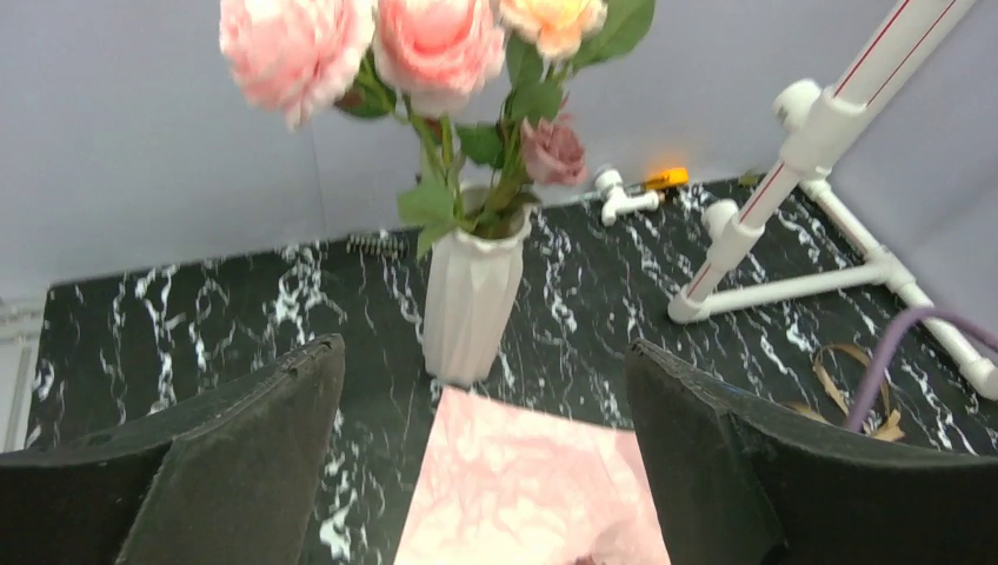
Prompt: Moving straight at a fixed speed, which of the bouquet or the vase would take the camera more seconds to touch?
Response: the vase

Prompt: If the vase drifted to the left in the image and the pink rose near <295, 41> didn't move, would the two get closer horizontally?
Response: yes

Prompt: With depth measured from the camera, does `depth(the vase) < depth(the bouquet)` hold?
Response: no

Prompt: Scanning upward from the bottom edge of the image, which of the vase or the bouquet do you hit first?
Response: the vase

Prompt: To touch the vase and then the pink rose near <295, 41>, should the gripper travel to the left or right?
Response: left

